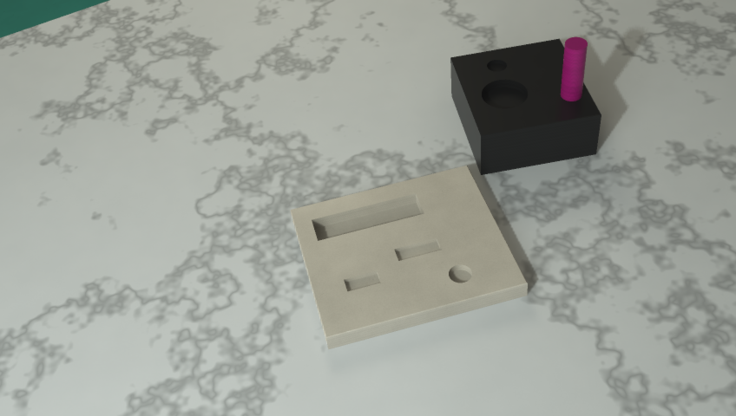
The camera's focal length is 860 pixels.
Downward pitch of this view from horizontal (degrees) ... 46
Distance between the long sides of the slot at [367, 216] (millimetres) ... 19
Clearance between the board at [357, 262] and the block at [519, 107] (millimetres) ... 9
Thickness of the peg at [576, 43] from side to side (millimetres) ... 14
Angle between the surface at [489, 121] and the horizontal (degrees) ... 0
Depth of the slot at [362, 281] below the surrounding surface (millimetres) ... 3
